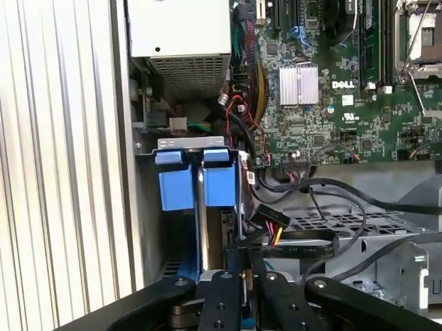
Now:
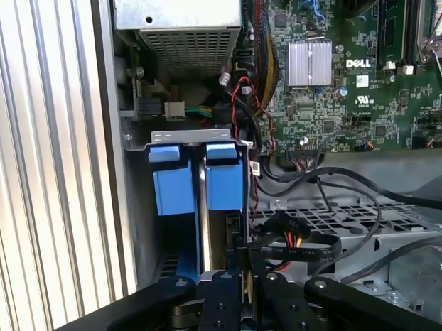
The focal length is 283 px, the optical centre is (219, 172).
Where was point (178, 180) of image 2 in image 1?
[179, 180]
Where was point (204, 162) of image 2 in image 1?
[202, 165]
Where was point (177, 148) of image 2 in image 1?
[179, 152]
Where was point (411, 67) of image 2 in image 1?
[390, 87]
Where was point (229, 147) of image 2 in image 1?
[223, 151]
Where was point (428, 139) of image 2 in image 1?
[410, 151]
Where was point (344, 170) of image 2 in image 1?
[334, 181]
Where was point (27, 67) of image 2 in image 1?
[49, 91]
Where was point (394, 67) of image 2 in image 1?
[374, 87]
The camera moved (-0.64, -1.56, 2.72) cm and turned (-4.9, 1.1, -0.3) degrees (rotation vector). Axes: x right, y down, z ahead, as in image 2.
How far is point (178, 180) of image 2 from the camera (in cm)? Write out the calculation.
Same point in image 1: (179, 180)
Lens distortion: small
With the camera's turn undone = (179, 180) rotated by (4.9, -1.1, 0.3) degrees = (173, 156)
Disparity in y = 156 - 180 = -24 px
Pixels from centre = 156 - 172 = -16 px
Depth = (focal length * move down - pixels from centre * move ahead) / disparity = (283 * (-1.56) - (-16) * 2.72) / (-24) = (-441.48 - (-43.52)) / (-24) = -397.96 / (-24) = 16.6 cm
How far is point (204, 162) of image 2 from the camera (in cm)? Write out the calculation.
Same point in image 1: (202, 165)
Lens distortion: small
With the camera's turn undone = (202, 165) rotated by (4.9, -1.1, 0.3) degrees = (197, 141)
Disparity in y = 141 - 162 = -21 px
Pixels from centre = 141 - 172 = -31 px
Depth = (focal length * move down - pixels from centre * move ahead) / disparity = (283 * (-1.56) - (-31) * 2.72) / (-21) = (-441.48 - (-84.32)) / (-21) = -357.16 / (-21) = 17.0 cm
